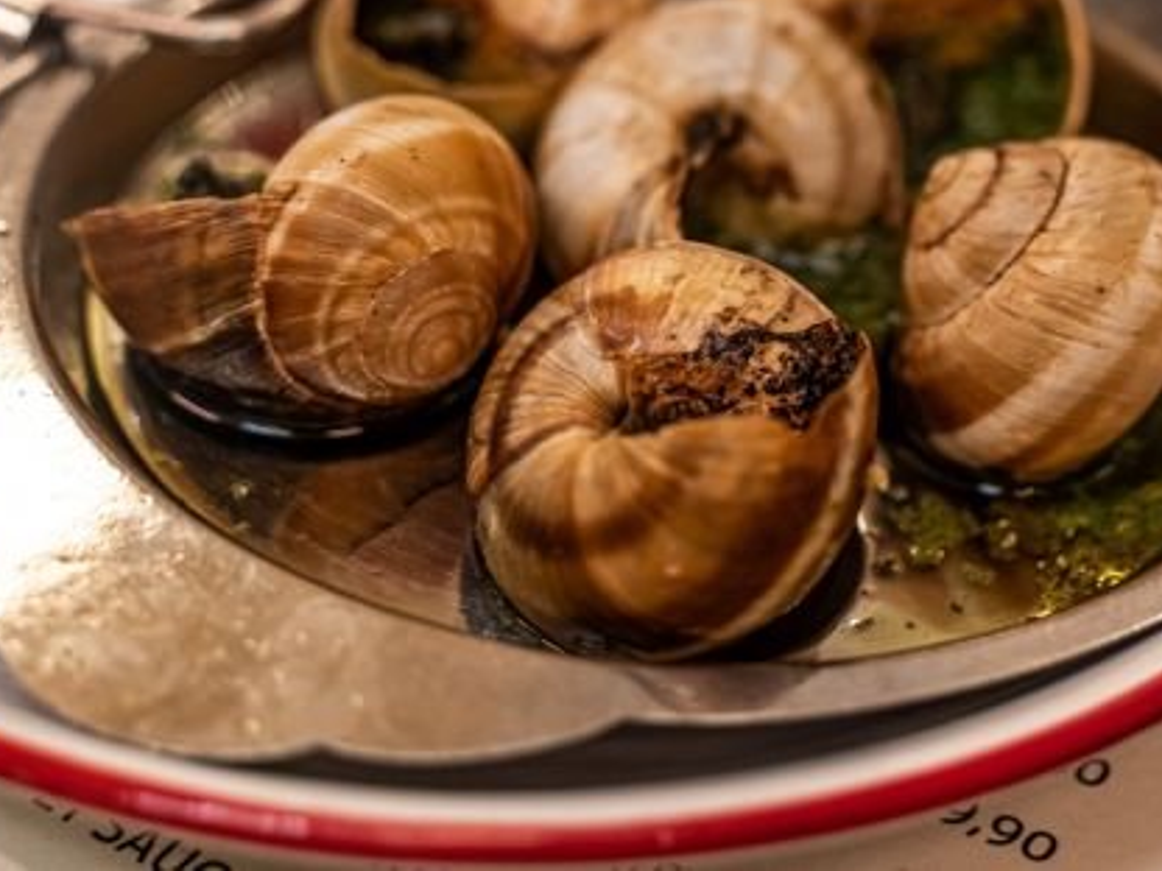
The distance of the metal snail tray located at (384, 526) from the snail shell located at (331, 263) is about 27 millimetres.
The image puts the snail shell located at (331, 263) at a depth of 310 millimetres.
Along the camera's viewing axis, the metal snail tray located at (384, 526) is 316 millimetres out.
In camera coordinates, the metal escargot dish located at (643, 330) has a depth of 300 millimetres.
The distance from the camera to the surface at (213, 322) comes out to 315 millimetres.
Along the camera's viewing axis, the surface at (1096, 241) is 318 millimetres out.
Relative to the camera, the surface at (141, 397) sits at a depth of 328 millimetres.
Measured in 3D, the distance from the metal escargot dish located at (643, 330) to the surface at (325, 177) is 37 millimetres.
